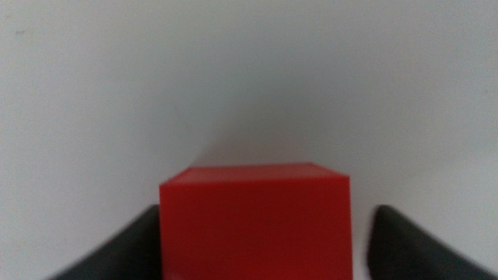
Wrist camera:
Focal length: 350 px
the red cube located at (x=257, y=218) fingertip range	2 centimetres
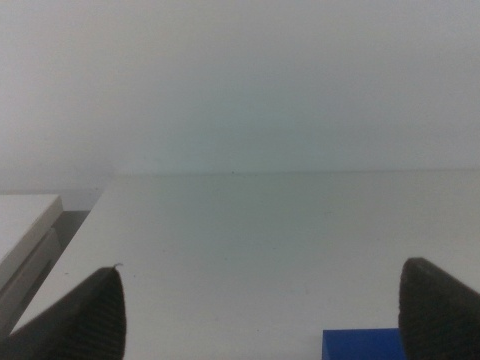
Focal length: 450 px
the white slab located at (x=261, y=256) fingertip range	35 centimetres
